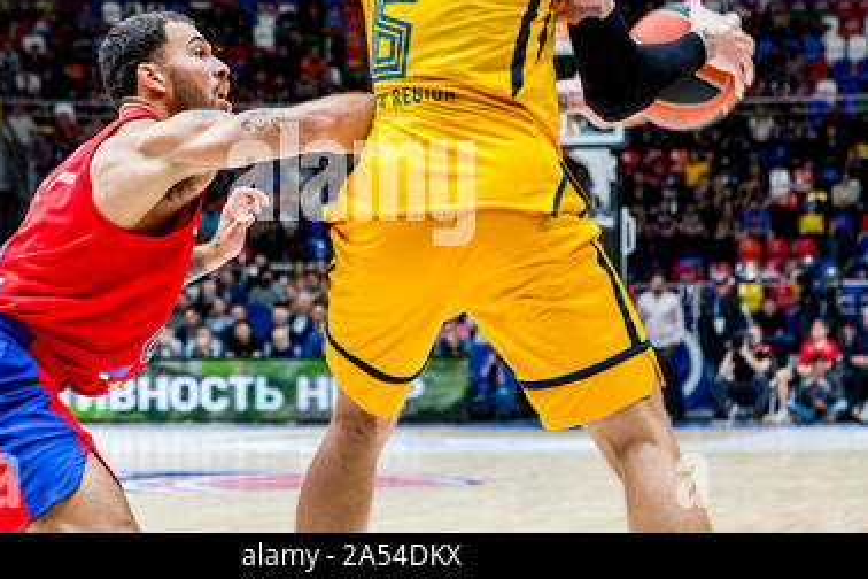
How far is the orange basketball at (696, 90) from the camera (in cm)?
356.4
